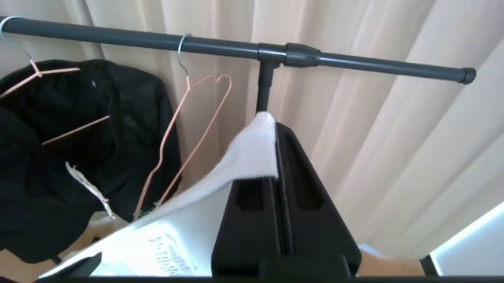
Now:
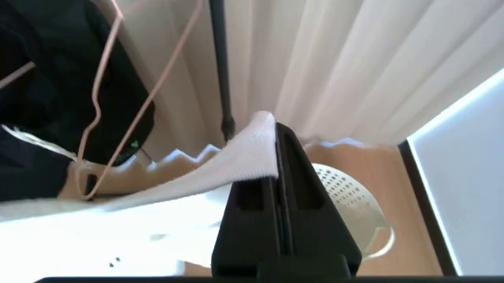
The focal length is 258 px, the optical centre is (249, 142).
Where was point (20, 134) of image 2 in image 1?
[74, 171]
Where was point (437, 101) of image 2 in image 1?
[457, 214]
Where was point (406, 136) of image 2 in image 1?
[429, 251]
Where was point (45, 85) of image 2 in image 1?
[107, 136]
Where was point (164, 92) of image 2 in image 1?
[193, 164]
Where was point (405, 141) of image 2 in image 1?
[427, 256]
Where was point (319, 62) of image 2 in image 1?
[338, 158]
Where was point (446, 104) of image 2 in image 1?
[468, 219]
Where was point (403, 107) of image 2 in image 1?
[422, 216]
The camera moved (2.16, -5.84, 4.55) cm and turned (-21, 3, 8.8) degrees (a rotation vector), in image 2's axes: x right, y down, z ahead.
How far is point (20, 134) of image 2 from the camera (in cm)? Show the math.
Same point in image 1: (74, 171)
Lens distortion: small
Without the rotation = (74, 171) rotated by (21, -3, -8.8) degrees = (52, 104)
Disparity in x = 52 - 20 = 32 px
Pixels from centre = 52 - 249 = -197 px
Depth = (focal length * move right - pixels from centre * move ahead) / disparity = (258 * 2.16 - (-197) * 4.55) / 32 = (557.28 - (-896.35)) / 32 = 1453.63 / 32 = 45.4 cm
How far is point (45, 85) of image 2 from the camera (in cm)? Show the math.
Same point in image 1: (107, 136)
Lens distortion: small
Without the rotation = (107, 136) rotated by (21, -3, -8.8) degrees = (72, 61)
Disparity in x = 72 - 45 = 27 px
Pixels from centre = 72 - 249 = -177 px
Depth = (focal length * move right - pixels from centre * move ahead) / disparity = (258 * 2.16 - (-177) * 4.55) / 27 = (557.28 - (-805.35)) / 27 = 1362.63 / 27 = 50.5 cm
